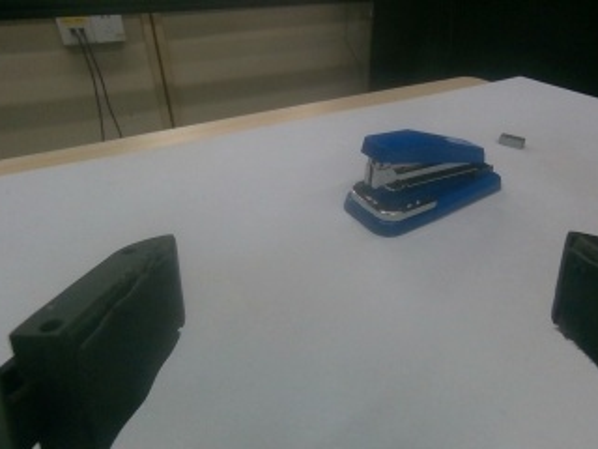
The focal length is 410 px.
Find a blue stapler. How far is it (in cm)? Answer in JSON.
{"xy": [430, 174], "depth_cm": 30.8}
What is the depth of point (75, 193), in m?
0.326
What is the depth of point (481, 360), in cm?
20.2
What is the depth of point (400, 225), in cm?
28.4
